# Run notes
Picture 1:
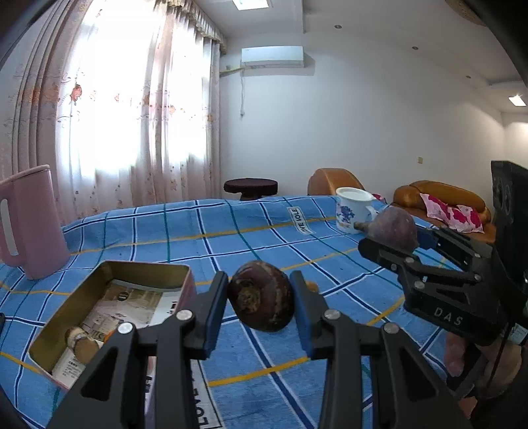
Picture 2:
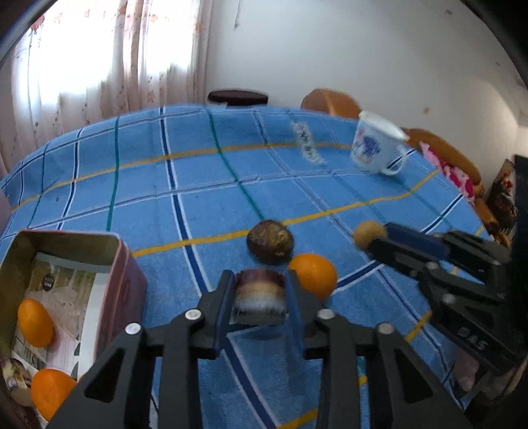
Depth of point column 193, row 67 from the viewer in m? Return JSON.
{"estimate_m": 1.48}
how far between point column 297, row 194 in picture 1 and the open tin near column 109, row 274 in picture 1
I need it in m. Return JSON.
{"estimate_m": 2.51}
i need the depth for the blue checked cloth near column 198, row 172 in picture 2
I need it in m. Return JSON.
{"estimate_m": 0.25}
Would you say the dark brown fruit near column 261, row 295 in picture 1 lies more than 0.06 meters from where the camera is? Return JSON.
{"estimate": true}
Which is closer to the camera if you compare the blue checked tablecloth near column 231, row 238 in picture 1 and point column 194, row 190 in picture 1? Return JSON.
{"estimate": "blue checked tablecloth near column 231, row 238 in picture 1"}
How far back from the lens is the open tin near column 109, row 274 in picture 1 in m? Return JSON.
{"estimate_m": 0.24}
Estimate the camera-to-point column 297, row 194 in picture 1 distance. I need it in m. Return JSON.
{"estimate_m": 2.59}
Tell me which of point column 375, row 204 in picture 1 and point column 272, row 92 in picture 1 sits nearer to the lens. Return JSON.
{"estimate": "point column 375, row 204 in picture 1"}
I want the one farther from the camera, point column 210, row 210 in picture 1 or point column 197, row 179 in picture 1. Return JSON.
{"estimate": "point column 197, row 179 in picture 1"}
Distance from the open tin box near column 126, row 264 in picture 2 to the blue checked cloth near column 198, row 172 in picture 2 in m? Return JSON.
{"estimate_m": 0.17}
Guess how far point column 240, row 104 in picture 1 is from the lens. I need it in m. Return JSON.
{"estimate_m": 2.31}
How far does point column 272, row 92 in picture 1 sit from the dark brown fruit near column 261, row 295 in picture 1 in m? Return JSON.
{"estimate_m": 2.74}
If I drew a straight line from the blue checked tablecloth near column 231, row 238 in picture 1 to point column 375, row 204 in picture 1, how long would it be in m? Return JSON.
{"estimate_m": 0.43}
